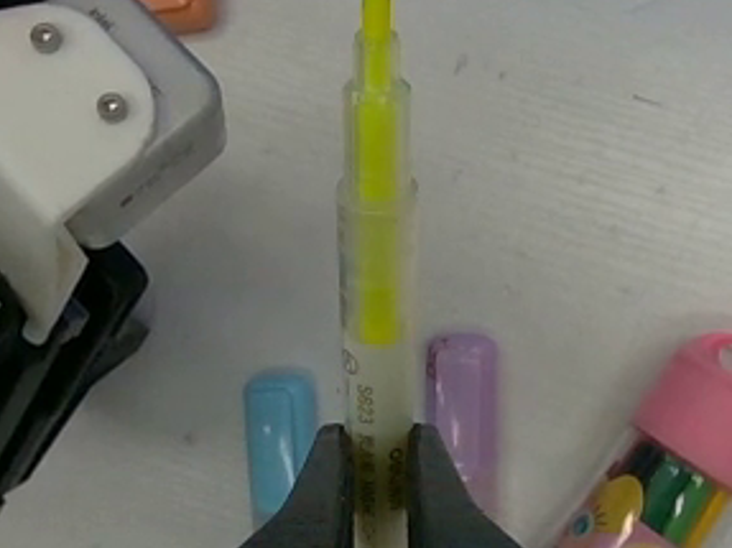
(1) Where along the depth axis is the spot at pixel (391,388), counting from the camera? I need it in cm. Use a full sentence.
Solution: Looking through the camera, the spot at pixel (391,388) is about 12.9 cm away.
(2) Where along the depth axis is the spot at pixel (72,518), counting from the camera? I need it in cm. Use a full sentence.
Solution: Looking through the camera, the spot at pixel (72,518) is about 36.3 cm away.
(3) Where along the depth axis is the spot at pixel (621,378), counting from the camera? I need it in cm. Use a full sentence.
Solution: Looking through the camera, the spot at pixel (621,378) is about 32.7 cm away.
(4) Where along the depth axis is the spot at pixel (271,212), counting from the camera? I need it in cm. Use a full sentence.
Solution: Looking through the camera, the spot at pixel (271,212) is about 35.2 cm away.
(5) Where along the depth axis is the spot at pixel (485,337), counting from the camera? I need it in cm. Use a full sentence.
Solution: Looking through the camera, the spot at pixel (485,337) is about 33.2 cm away.
